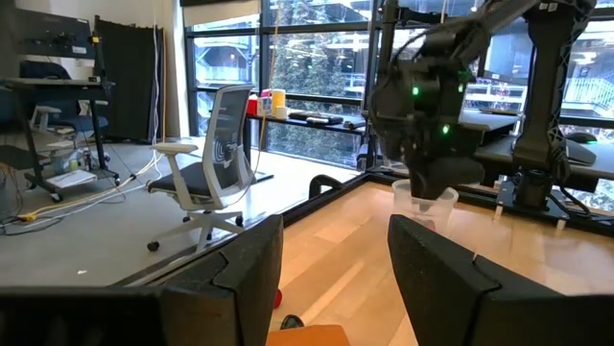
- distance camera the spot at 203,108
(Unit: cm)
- 444.7 centimetres
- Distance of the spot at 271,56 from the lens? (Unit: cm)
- 381.8 centimetres
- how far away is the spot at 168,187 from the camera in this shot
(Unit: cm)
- 169.6 centimetres
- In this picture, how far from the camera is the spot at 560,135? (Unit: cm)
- 59.5 centimetres
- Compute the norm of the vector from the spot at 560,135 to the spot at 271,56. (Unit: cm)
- 364.2 centimetres
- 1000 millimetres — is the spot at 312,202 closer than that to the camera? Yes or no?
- yes
